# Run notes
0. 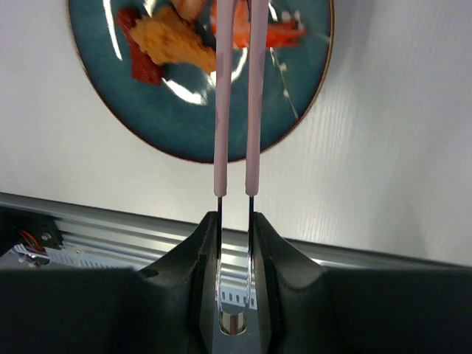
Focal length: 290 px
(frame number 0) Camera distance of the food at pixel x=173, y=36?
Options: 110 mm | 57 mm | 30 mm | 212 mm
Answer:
212 mm
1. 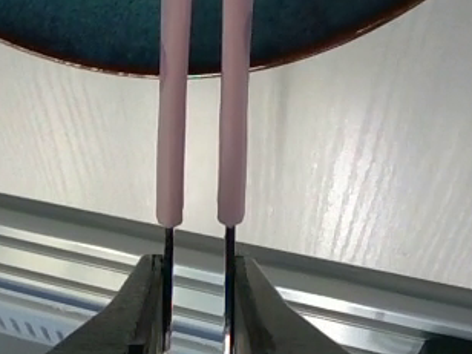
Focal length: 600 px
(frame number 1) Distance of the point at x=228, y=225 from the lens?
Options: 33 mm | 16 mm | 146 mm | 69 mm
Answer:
146 mm
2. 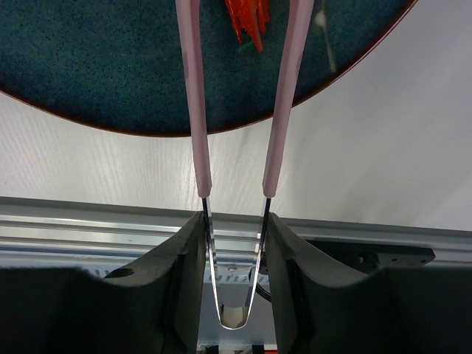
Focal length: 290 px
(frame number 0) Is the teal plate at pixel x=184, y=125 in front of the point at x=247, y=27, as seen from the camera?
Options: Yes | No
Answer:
No
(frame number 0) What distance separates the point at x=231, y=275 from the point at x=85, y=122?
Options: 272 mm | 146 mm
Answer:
272 mm
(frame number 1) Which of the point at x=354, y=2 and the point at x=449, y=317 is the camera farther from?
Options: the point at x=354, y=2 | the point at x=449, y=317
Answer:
the point at x=449, y=317
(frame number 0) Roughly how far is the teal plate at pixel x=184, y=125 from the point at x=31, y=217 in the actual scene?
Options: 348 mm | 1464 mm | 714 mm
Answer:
348 mm
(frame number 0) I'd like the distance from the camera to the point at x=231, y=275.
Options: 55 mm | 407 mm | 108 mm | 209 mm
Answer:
407 mm
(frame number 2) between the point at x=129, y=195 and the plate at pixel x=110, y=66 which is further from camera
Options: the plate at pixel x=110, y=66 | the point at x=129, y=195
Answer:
the point at x=129, y=195
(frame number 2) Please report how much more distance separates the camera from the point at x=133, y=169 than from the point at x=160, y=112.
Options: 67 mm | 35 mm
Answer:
67 mm
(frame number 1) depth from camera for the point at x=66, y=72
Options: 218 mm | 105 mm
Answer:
218 mm
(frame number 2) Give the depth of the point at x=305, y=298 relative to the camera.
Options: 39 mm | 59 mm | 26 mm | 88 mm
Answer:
59 mm
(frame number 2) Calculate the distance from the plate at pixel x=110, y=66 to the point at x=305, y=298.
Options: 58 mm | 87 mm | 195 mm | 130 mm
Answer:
130 mm
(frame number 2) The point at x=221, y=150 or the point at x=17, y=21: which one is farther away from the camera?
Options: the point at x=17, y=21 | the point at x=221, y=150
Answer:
the point at x=221, y=150
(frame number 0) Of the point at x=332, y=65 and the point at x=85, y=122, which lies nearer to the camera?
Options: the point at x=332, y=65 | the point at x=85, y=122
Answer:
the point at x=332, y=65
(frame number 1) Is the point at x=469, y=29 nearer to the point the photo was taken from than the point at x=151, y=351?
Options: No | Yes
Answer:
No
